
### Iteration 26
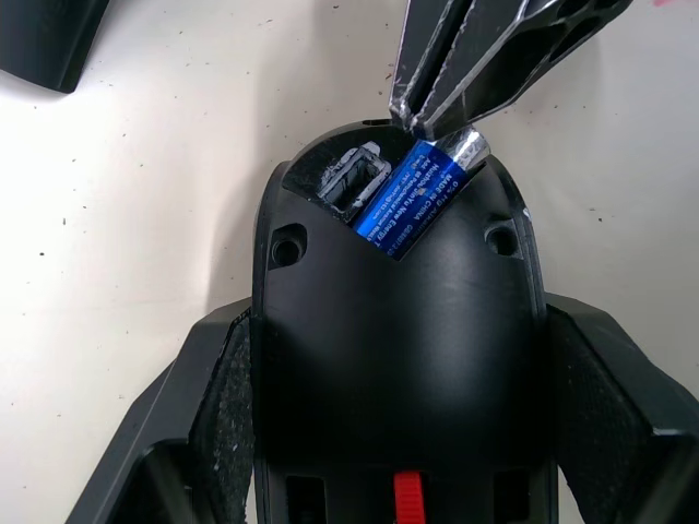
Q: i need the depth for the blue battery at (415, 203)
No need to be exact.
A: 86 mm or so.
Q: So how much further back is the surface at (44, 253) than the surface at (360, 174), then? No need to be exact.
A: 20 mm behind.

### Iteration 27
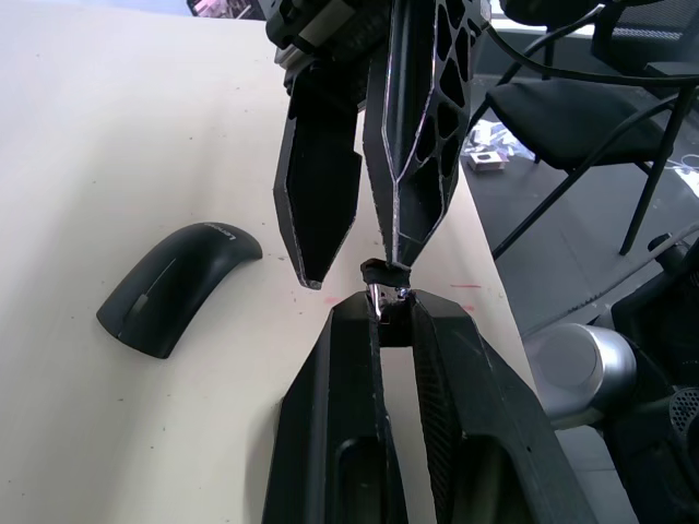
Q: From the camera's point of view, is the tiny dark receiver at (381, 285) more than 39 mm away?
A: Yes.

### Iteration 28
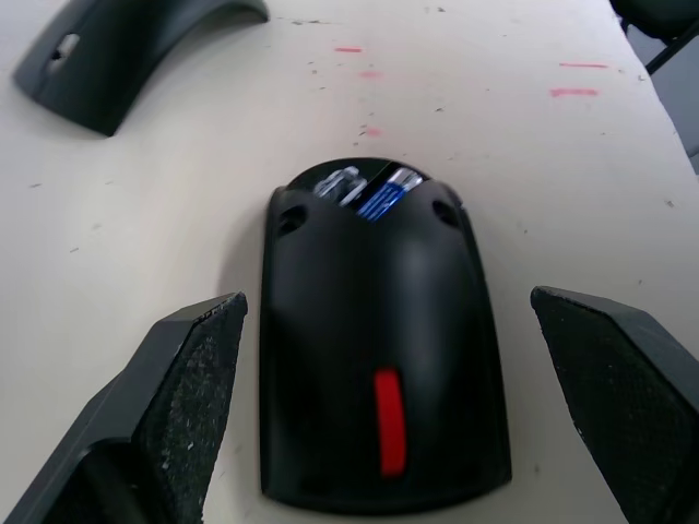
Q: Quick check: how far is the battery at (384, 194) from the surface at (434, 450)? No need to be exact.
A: Roughly 67 mm in a straight line.

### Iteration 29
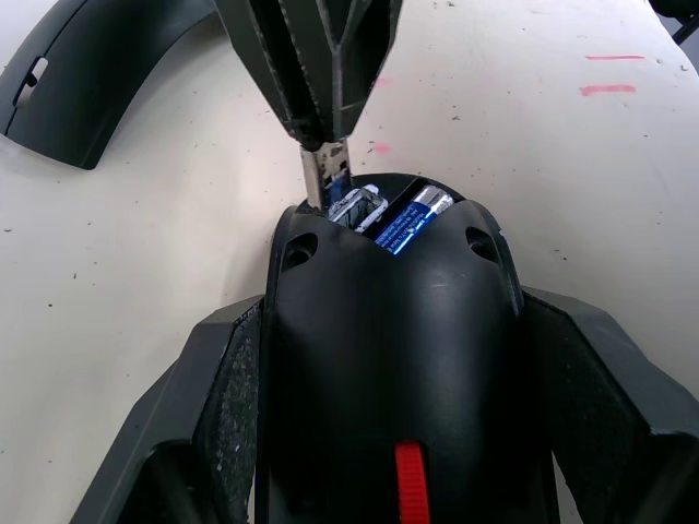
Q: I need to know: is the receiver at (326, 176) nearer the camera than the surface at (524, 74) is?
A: Yes.
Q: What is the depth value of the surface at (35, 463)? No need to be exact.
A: It's about 96 mm away.
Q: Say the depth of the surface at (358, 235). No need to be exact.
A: Maybe 91 mm.
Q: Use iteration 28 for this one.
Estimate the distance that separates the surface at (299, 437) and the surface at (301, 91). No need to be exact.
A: Roughly 136 mm.
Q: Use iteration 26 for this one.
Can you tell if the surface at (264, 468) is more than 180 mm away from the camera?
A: No.
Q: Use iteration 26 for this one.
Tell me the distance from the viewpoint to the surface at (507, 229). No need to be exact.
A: Roughly 82 mm from the viewpoint.
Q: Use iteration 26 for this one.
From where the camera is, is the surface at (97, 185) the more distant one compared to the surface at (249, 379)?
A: Yes.
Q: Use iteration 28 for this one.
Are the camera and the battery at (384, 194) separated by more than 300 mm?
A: No.
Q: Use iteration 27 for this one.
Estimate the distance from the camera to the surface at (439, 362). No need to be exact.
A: 68 mm, roughly.
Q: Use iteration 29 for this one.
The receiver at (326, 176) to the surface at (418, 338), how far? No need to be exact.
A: The distance is about 39 mm.
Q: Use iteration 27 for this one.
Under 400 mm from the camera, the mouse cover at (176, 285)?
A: Yes.
